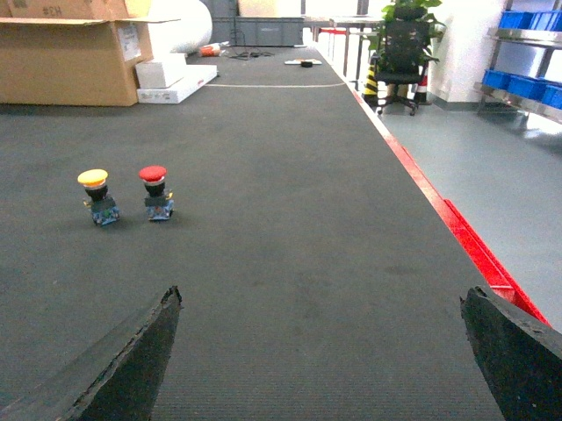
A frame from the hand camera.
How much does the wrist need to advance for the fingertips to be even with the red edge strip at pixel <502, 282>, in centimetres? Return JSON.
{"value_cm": 26.5}
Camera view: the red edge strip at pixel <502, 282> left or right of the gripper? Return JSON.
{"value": "right"}
